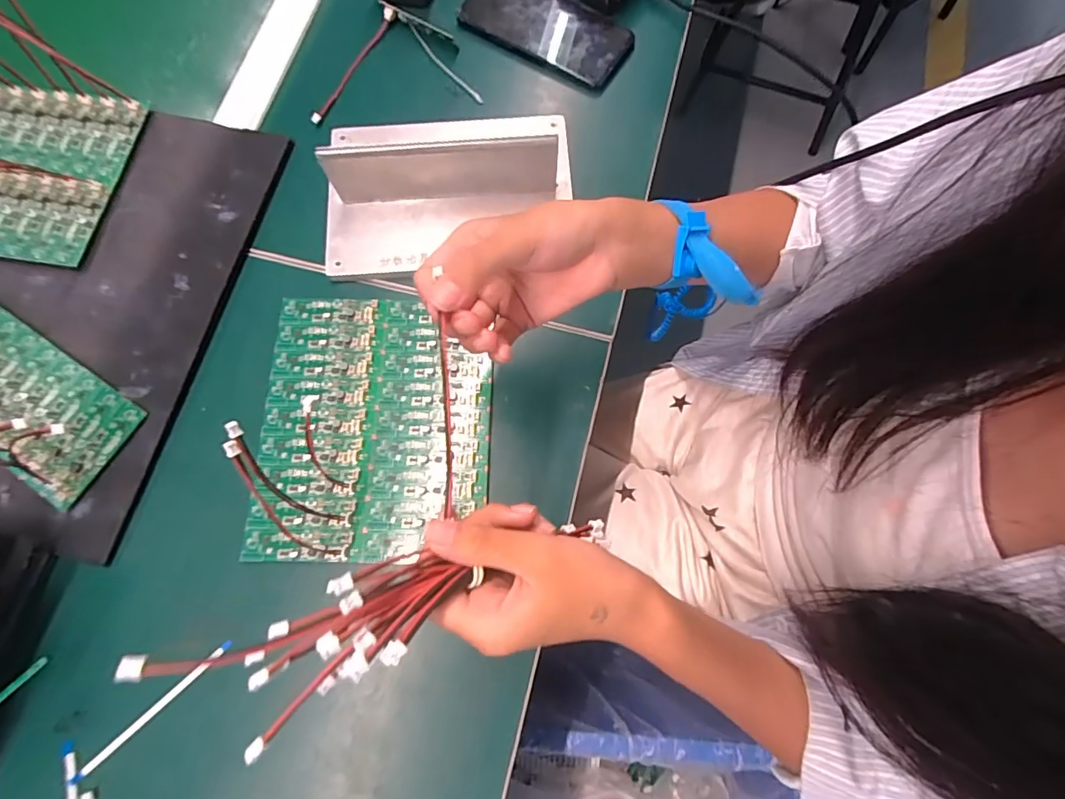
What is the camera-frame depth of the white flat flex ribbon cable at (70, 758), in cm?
32.5
